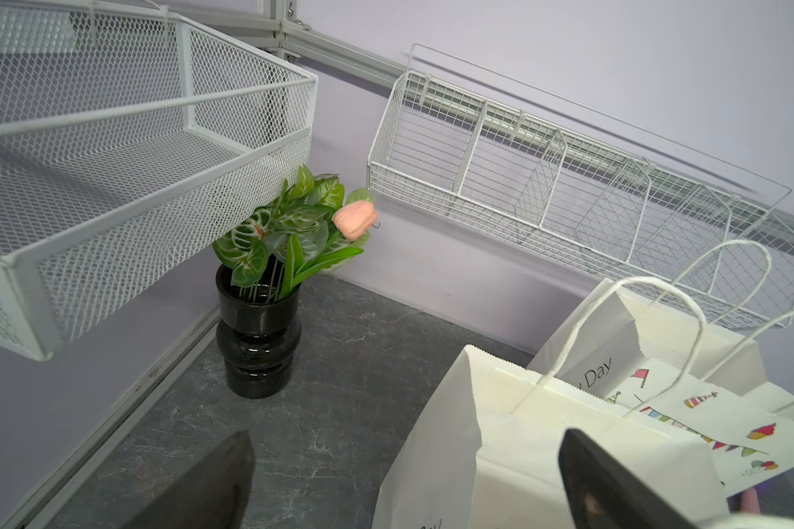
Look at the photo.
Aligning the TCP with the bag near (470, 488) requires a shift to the right.
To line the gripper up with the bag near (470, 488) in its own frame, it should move 0.041m right and 0.095m down.
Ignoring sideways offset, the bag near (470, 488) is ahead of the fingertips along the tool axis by 0.044m.
